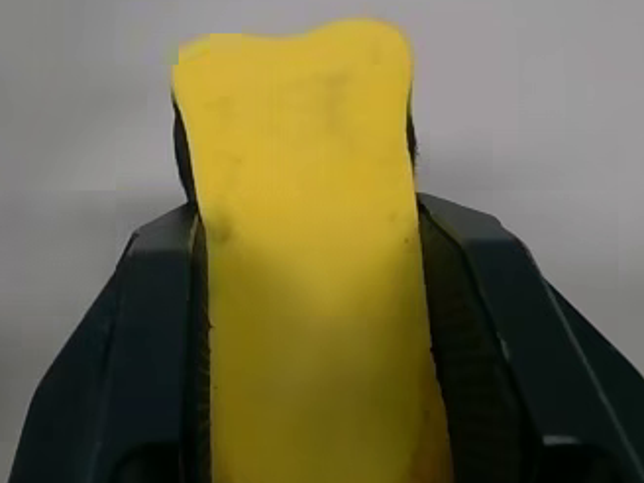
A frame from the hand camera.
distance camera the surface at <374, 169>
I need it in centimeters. 9.6 cm.
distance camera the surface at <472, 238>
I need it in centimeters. 8.3 cm.
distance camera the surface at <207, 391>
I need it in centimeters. 7.7 cm.
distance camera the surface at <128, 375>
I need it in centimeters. 6.5 cm.
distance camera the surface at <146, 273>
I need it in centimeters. 7.5 cm.
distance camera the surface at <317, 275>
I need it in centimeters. 9.1 cm.
